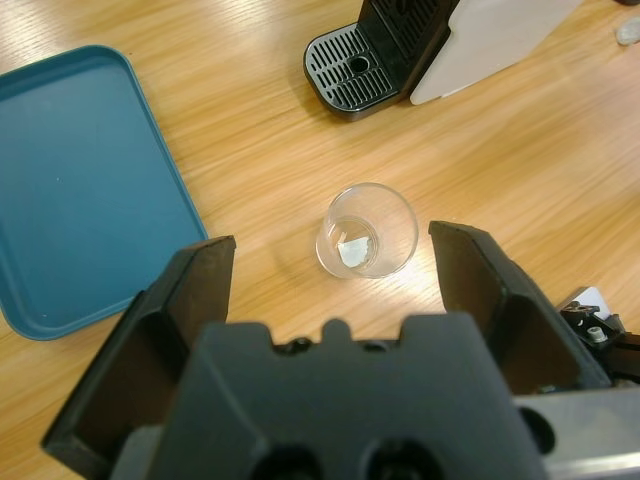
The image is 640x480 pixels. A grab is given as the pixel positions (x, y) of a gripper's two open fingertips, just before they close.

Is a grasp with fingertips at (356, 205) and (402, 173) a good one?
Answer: No

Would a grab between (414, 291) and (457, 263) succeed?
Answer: No

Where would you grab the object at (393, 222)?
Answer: [[359, 181], [409, 272]]

